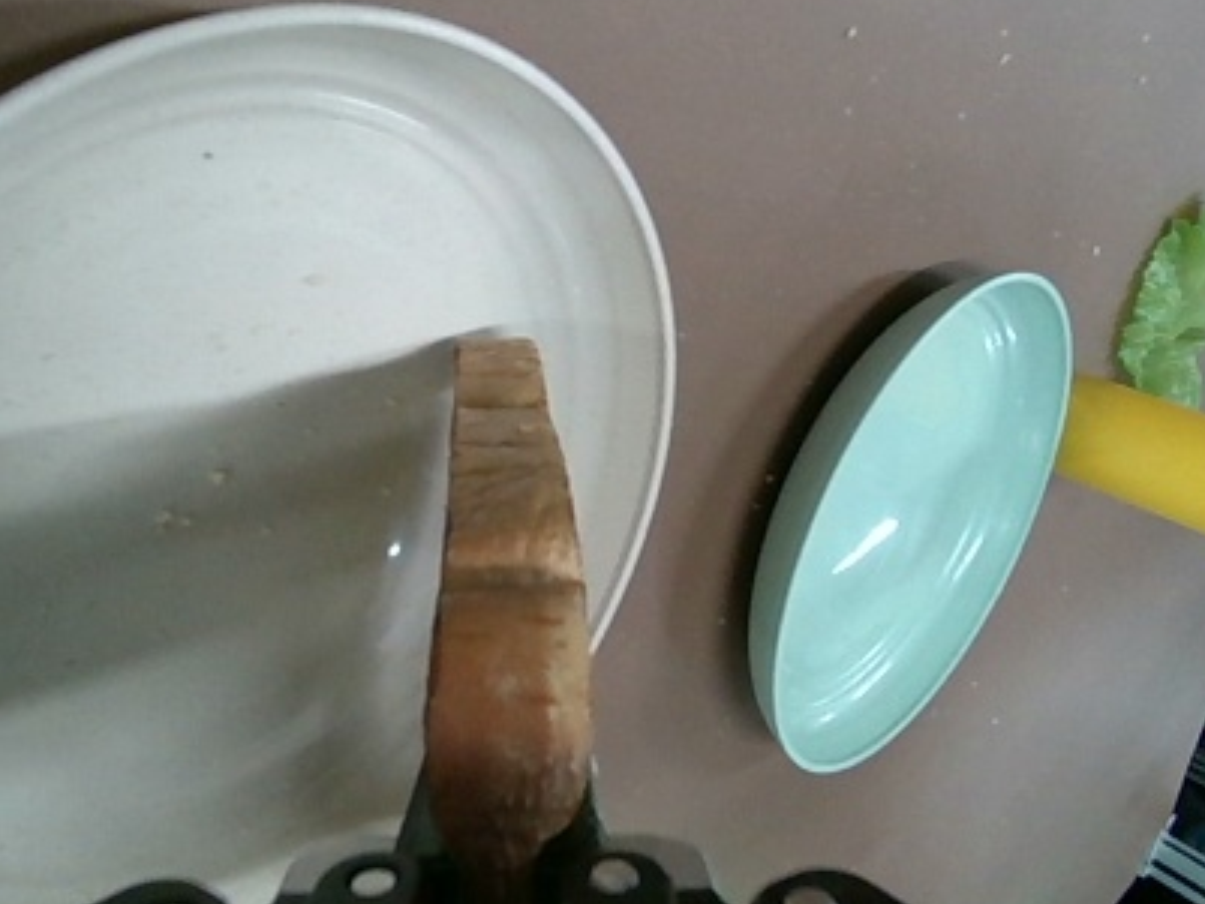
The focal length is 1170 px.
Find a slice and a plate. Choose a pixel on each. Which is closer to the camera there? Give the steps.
Slice: pixel (509, 608), depth ≈ 13.2 cm
Plate: pixel (67, 274), depth ≈ 17.6 cm
Compare the depths: 13.2 < 17.6
Closer to the camera: slice
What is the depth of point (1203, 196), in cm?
63.6
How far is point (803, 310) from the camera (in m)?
0.365
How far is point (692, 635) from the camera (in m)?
0.386
